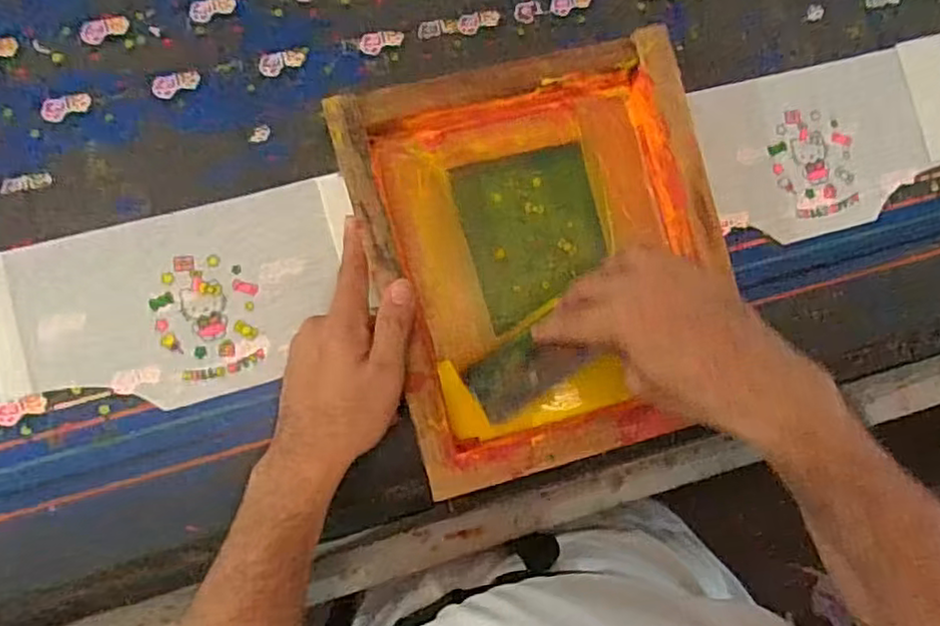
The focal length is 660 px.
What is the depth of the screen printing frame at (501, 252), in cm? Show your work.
Opposite edges: (492, 64), (604, 451)
Actual span ~ 29.7 cm
Apparent span = sqrt((604 - 492)**2 + (451 - 64)**2) = 403 px
Depth = focal length * actual span / apparent span = 660 * 29.7 / 403 = 48.6 cm
